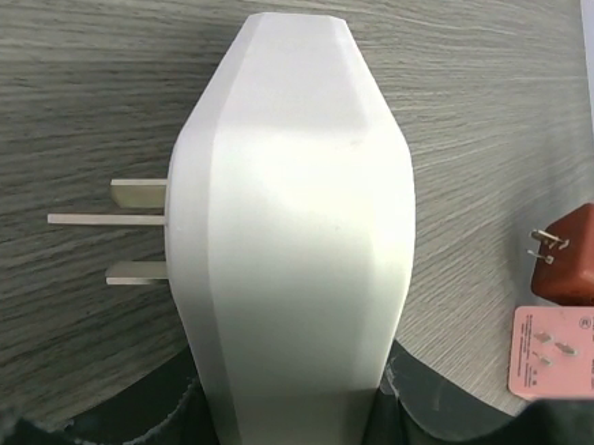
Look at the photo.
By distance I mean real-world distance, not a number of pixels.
Input: How far from the spot at column 247, row 378 is the spot at column 115, row 42?
Output: I get 10.7 cm.
Input: What's the spatial distance between the spot at column 414, row 444 and the spot at column 541, row 191?
Output: Around 39.8 cm.
Input: Find the distance between the spot at column 247, row 378 and the camera.
Output: About 8.2 cm from the camera.
Input: Estimate the distance from the camera to the spot at column 115, row 42.
Output: It's about 14.8 cm away.
Input: 2.8 cm — is the spot at column 414, row 444 closer than that to the camera?
Output: no
Input: Can you tell me whether the spot at column 485, row 10 or the spot at column 541, row 191 is closer to the camera?
Output: the spot at column 485, row 10
